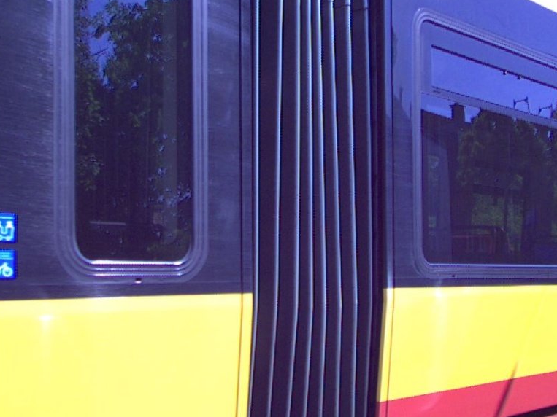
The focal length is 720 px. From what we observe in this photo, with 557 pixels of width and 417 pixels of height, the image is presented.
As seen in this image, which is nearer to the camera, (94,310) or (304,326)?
(94,310)

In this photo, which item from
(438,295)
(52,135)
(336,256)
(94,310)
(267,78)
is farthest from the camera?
(438,295)

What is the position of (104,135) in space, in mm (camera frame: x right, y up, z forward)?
(-616, 247, 2550)

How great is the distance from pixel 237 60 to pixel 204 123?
269 mm

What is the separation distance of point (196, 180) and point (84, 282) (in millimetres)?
617

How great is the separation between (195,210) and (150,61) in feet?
1.84

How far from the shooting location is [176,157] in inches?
106

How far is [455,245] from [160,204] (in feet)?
5.78

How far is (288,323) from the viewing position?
2891 mm

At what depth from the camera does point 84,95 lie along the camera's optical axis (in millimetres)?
2548

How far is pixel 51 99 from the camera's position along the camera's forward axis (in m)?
2.42

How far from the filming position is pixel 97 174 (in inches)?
92.2

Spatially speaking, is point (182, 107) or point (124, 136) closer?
point (124, 136)

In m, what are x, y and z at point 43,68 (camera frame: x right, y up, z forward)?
(-0.78, 0.44, 2.40)

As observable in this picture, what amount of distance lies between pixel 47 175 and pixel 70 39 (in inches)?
18.1

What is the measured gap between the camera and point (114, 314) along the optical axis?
258cm

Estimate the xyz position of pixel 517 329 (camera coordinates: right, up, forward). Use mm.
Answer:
(1324, -652, 4040)

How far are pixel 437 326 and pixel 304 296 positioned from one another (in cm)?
93

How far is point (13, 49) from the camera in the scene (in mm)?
2369

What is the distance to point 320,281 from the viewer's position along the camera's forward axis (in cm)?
301

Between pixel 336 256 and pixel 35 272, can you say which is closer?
pixel 35 272

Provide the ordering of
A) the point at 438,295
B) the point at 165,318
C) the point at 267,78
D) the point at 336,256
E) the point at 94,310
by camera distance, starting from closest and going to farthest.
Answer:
the point at 94,310
the point at 165,318
the point at 267,78
the point at 336,256
the point at 438,295

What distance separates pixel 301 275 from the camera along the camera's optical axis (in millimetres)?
2949
